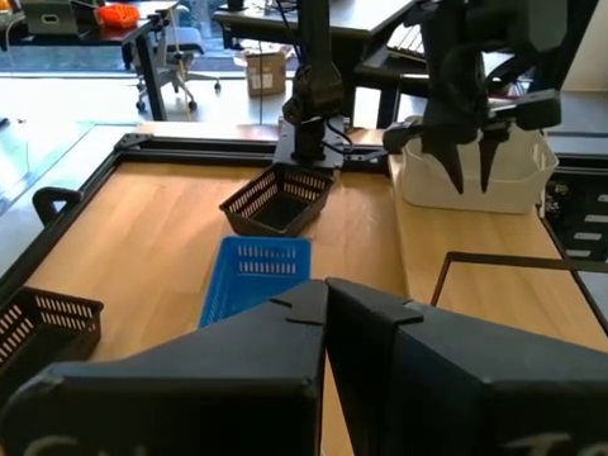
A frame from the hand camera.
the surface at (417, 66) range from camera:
112.8 cm
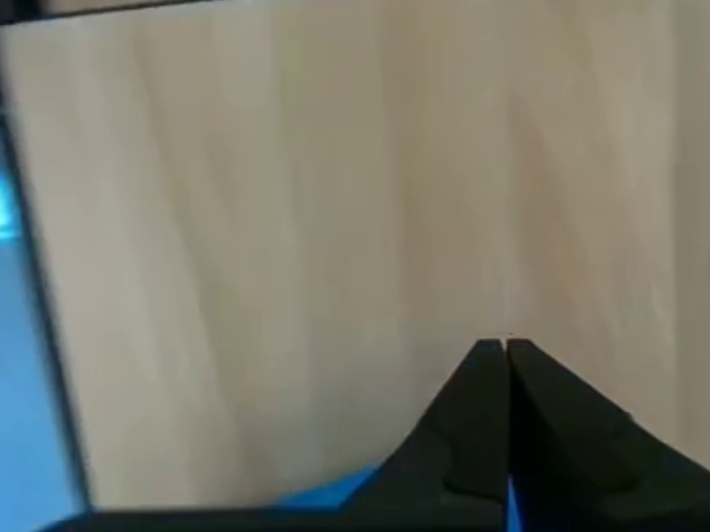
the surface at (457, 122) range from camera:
16.6 cm
